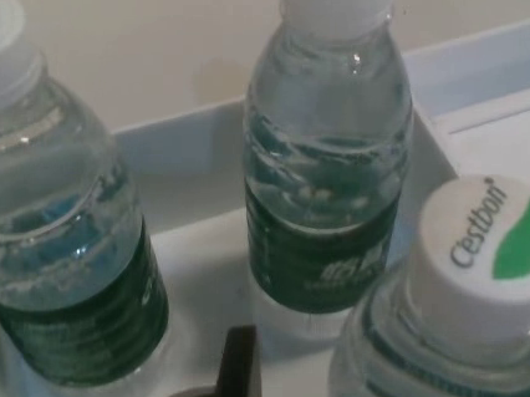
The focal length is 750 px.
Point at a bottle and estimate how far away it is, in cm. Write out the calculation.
Location: (327, 121)
Edge pixels: (244, 132), (409, 132)
Span in pixels = 409 - 244 = 165 px
Actual span ≈ 5.5 cm
Distance = focal length * actual span / span in pixels = 750 * 5.5 / 165 = 25.0 cm
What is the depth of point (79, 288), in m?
0.236
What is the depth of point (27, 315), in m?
0.240
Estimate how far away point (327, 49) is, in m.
0.214
